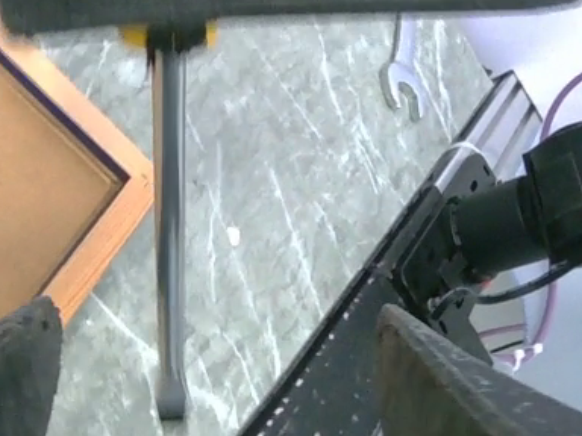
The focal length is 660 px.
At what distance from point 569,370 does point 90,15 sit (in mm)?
588

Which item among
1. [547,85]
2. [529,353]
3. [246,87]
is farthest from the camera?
[547,85]

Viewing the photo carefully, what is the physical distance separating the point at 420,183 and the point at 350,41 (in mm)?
122

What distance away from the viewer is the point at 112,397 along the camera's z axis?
27.1 cm

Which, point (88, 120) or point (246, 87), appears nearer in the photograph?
point (88, 120)

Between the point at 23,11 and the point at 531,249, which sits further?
the point at 531,249

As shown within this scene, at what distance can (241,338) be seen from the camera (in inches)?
13.13

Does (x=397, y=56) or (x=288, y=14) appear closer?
(x=288, y=14)

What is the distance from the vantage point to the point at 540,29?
695mm

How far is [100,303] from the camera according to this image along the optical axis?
0.924ft

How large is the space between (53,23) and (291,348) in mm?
285

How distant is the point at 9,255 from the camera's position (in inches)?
9.79

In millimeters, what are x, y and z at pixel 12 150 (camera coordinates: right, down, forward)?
(-115, -28, 264)

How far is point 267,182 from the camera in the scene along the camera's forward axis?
38.7 centimetres

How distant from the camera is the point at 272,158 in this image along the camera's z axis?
39.7 cm

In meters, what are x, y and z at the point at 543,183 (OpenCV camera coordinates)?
(0.163, -0.022, 0.438)

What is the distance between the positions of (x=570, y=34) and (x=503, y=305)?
31.4 centimetres

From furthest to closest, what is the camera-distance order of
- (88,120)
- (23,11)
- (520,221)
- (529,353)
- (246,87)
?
(529,353) > (520,221) > (246,87) > (88,120) > (23,11)

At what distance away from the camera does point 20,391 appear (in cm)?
11.7

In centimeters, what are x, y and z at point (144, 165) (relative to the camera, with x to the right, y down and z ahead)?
(-6.8, -2.4, 29.9)

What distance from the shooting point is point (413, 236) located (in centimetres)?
47.7

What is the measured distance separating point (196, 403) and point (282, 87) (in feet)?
0.711
